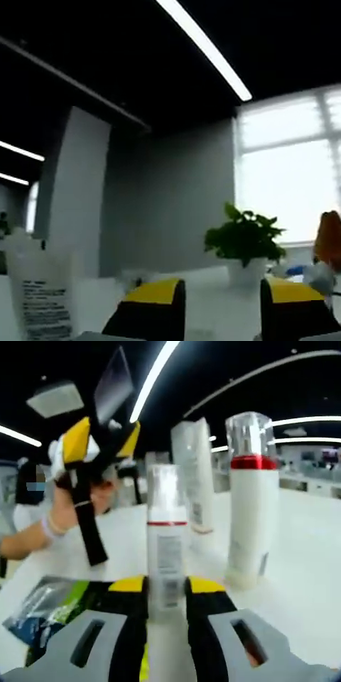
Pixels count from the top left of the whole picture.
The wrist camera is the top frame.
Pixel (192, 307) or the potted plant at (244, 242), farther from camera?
the potted plant at (244, 242)
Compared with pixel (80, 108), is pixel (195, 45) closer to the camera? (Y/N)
Y
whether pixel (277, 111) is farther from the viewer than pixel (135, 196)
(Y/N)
N
